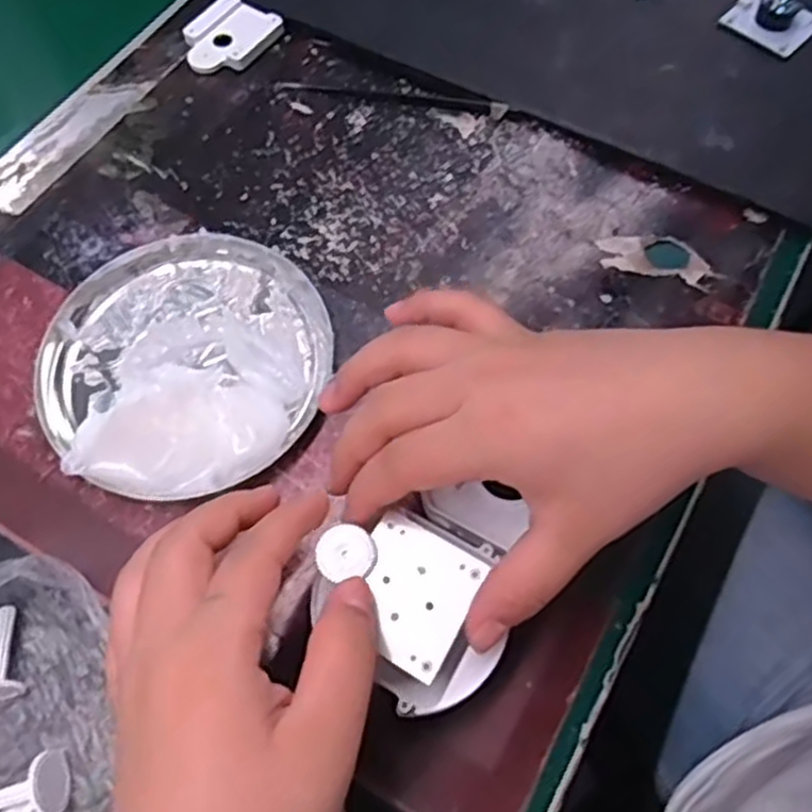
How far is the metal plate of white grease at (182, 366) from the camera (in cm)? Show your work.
Edge pixels: (35, 366), (333, 366)
Physical span ≈ 13.3 cm
Apparent span = 333 - 35 = 298 px
Focal length ≈ 760 px
Depth = focal length · physical span / apparent span = 760 · 13.3 / 298 = 33.9 cm
